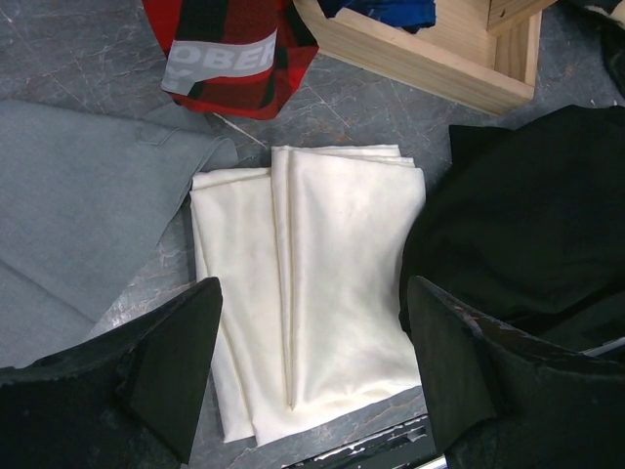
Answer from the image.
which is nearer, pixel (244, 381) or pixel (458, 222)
pixel (244, 381)
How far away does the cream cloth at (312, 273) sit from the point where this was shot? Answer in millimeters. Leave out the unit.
340
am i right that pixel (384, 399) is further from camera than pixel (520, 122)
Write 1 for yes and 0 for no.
0
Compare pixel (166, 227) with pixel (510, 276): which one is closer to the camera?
pixel (166, 227)
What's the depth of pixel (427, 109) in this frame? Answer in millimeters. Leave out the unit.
421
